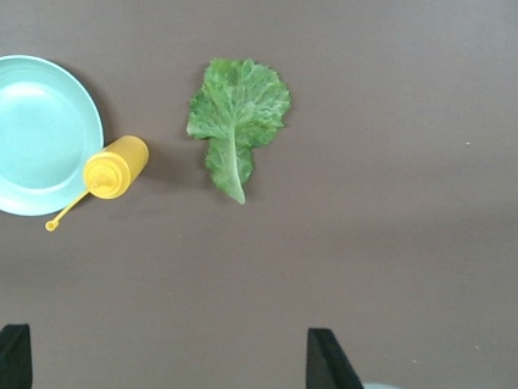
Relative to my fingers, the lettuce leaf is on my right.
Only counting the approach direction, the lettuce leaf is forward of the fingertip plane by 41.8 cm.
